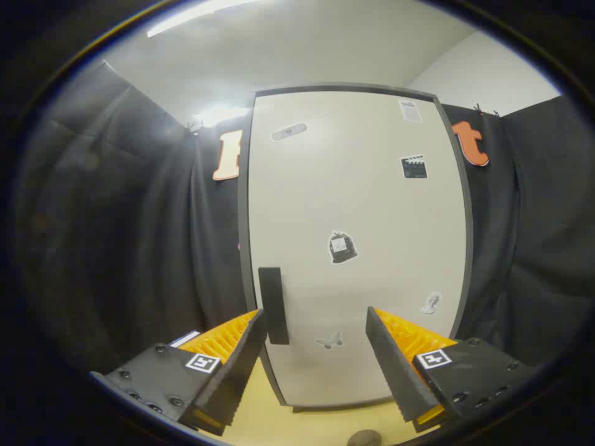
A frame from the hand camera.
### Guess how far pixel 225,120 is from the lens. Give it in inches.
Depth: 37.6 inches.

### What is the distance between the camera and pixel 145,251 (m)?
It's 0.631 meters away.

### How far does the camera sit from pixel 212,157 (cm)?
That's 94.4 centimeters.

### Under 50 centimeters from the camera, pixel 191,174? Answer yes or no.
No

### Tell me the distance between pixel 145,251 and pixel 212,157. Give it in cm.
Roughly 61.8 centimeters in a straight line.

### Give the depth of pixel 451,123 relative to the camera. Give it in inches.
Roughly 24.5 inches.

